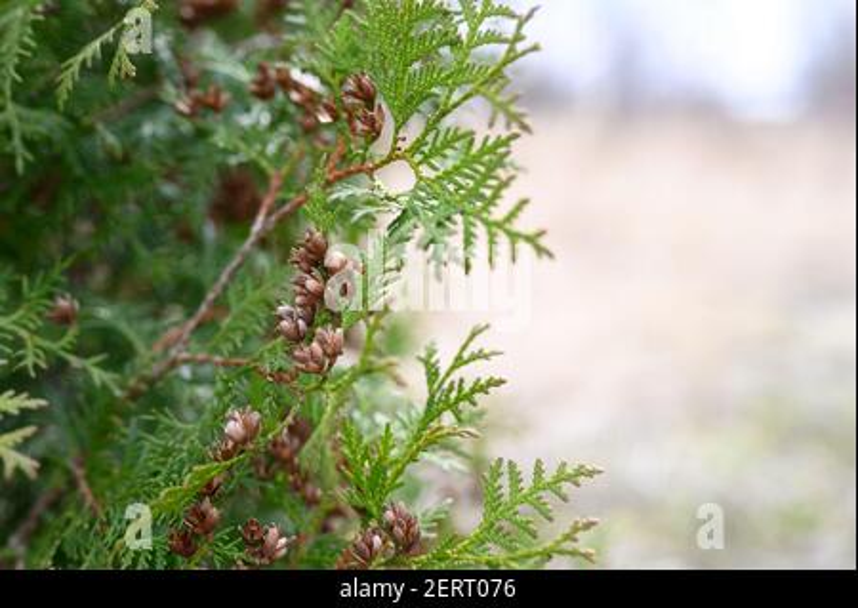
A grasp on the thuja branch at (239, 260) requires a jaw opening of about 0.3 cm.
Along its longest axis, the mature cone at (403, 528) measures 1.3 cm.
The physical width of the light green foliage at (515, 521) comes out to 2.8 cm.
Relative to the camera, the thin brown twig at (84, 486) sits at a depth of 46.9 cm.
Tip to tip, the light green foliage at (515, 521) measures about 5.0 cm.
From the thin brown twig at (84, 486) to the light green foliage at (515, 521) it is 13.5 cm.
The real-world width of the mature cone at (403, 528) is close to 0.8 cm.
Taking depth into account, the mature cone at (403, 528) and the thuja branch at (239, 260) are 9.9 cm apart.
